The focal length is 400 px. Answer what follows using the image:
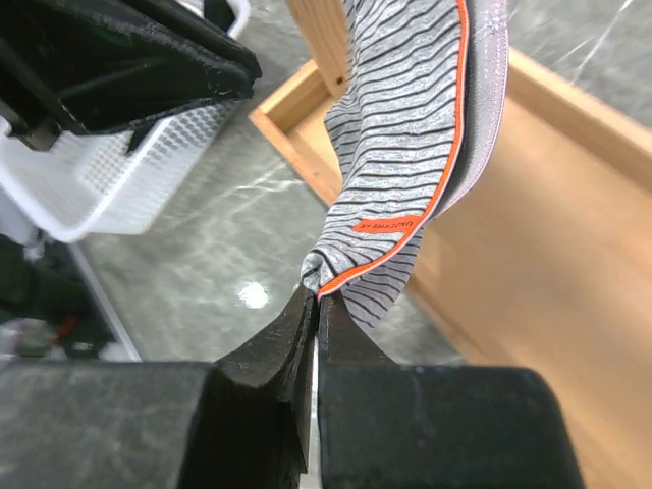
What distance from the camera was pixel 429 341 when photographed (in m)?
0.378

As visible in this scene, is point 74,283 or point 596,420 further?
point 74,283

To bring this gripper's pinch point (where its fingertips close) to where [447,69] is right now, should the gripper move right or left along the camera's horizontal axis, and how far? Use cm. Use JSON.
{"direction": "right", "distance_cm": 5.0}

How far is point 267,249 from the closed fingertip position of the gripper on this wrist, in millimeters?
325

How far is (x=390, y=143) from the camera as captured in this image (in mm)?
166

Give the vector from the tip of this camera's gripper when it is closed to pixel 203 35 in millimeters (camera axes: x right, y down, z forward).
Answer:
(-51, -108, 22)

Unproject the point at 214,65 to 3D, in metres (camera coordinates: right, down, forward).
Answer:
(-0.050, -0.073, 0.165)

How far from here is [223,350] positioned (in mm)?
443

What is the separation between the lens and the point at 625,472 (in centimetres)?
29.9

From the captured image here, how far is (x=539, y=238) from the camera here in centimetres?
36.9

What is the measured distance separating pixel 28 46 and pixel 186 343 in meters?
0.366

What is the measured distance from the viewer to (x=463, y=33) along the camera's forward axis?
15.0cm

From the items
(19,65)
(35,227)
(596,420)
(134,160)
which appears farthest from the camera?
(35,227)

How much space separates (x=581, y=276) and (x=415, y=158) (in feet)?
0.898

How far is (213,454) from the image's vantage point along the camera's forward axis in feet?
0.120

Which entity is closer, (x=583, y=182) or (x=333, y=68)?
(x=583, y=182)

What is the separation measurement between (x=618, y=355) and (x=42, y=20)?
423 mm

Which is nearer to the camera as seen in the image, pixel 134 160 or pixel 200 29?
pixel 200 29

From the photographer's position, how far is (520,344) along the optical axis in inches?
13.69

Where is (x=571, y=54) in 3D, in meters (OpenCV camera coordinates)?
(0.252, -0.199, 0.420)

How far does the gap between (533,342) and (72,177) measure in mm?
646

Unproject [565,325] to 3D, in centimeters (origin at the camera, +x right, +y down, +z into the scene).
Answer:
(20.0, 7.1, 34.1)

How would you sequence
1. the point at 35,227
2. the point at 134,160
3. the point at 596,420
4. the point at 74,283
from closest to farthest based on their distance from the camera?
the point at 596,420 < the point at 134,160 < the point at 74,283 < the point at 35,227

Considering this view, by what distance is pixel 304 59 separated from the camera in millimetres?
539

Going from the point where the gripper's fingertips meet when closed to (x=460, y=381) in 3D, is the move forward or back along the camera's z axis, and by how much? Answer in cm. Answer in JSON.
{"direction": "back", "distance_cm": 11.7}

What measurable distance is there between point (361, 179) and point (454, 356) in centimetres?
26.1
